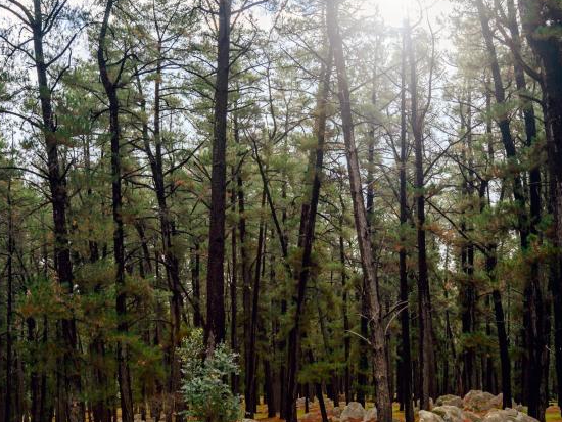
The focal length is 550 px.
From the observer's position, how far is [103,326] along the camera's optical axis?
44.2 feet

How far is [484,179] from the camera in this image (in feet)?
55.5

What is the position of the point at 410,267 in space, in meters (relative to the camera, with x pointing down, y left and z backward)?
(2.30, -5.17, -24.12)

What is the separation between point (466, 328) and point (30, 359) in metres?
18.2

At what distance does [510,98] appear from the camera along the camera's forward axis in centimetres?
1530

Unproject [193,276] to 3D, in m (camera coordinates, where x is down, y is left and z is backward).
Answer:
(3.01, 4.09, -25.15)

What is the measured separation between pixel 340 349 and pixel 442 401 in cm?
482

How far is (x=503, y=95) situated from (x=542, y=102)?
16.7ft

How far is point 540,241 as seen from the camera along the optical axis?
14.2 m

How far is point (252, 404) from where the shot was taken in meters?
22.2

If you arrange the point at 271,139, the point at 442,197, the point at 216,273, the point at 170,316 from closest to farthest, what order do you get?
the point at 216,273 < the point at 271,139 < the point at 170,316 < the point at 442,197

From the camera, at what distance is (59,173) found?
13662 mm

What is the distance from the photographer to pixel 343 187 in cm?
2223

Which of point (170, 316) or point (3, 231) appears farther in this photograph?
point (170, 316)

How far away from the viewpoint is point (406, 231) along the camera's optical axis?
1820cm

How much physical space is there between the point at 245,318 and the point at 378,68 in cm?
1158

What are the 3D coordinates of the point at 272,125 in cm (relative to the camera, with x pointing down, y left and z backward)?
(-356, 45, -2297)

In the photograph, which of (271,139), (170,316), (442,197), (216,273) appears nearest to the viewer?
(216,273)

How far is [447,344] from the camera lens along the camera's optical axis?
38.7 m

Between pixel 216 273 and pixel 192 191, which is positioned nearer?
pixel 216 273

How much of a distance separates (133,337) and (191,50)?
836 cm

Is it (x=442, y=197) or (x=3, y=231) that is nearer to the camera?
(x=3, y=231)

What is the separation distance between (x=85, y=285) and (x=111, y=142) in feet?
15.9
